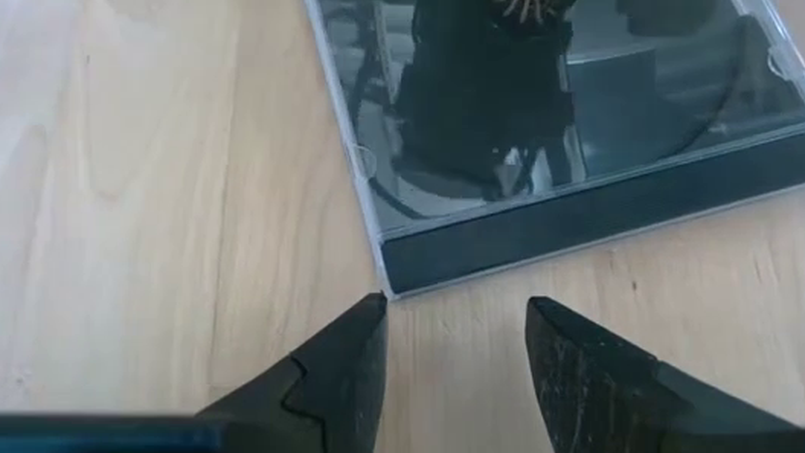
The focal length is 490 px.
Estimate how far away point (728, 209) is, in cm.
12.6
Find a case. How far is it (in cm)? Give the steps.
Position in the image: (577, 106)
Edges: (341, 135), (777, 15)
Apparent size = sqrt((777 - 341)**2 + (135 - 15)**2) = 452 px
True size ~ 13.1 cm
Distance = focal length * true size / apparent size = 490 * 13.1 / 452 = 14.2 cm
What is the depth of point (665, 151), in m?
0.13
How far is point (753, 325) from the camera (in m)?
0.12
